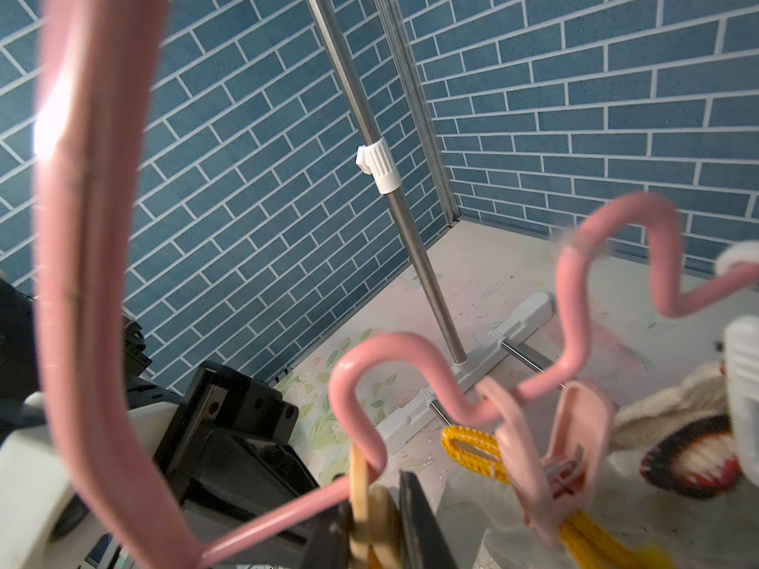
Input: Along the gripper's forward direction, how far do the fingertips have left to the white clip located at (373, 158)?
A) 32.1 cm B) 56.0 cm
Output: A
